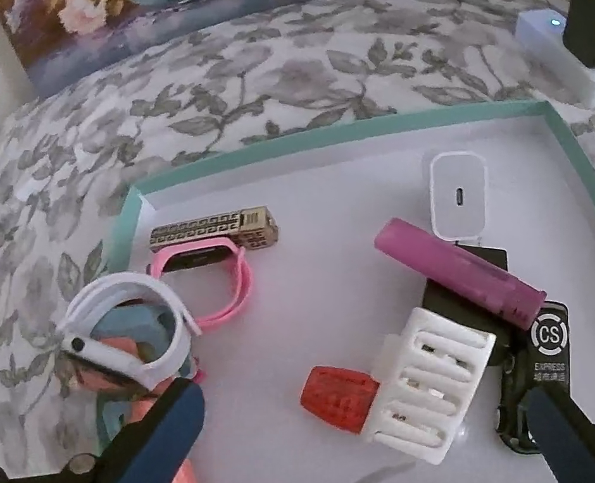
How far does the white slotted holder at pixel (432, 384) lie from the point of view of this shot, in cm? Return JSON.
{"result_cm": 11.5}

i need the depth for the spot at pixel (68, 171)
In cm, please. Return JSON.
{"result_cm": 35.3}

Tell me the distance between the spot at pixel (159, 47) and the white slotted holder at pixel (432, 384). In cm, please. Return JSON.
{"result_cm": 50.2}

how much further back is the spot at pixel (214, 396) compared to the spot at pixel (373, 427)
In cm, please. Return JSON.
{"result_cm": 7.7}

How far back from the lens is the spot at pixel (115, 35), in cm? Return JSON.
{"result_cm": 43.7}

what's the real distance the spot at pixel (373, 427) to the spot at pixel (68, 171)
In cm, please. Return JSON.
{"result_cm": 38.1}

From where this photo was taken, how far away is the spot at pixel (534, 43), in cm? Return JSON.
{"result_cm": 26.4}

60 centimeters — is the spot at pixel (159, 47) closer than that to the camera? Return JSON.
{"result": true}

